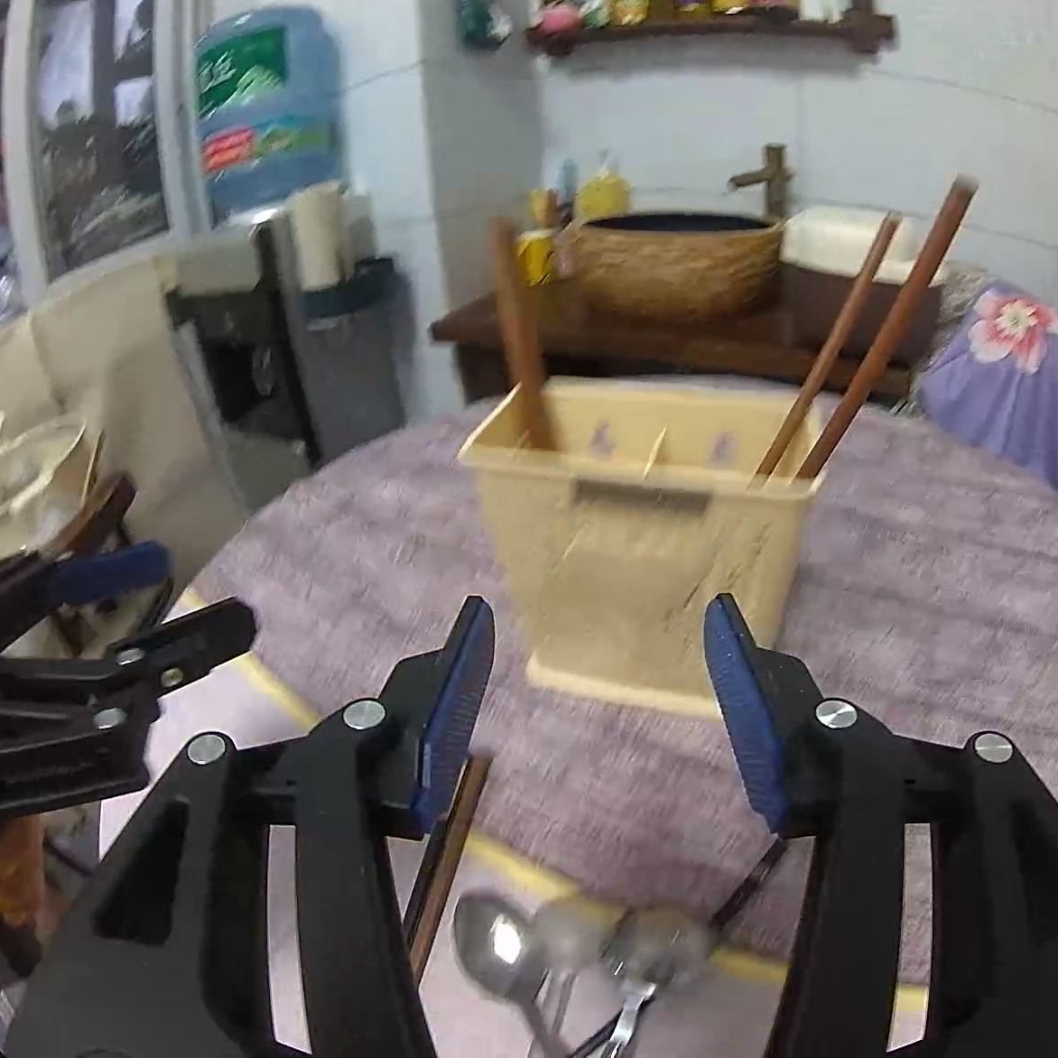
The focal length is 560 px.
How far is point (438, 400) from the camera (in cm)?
112.2
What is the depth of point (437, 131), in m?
0.84
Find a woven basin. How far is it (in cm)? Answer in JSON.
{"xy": [665, 265], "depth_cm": 77.0}
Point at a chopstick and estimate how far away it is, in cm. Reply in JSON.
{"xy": [846, 322], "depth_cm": 22.6}
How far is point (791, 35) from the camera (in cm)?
80.9
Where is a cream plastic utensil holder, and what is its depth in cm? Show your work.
Pixel: (615, 533)
Opposite edges: (490, 536), (797, 559)
Size in the image = √((797 − 490)² + (559 − 536)²) = 308 px
True size ≈ 13.3 cm
Distance = focal length × true size / size in the image = 560 × 13.3 / 308 = 24.2 cm
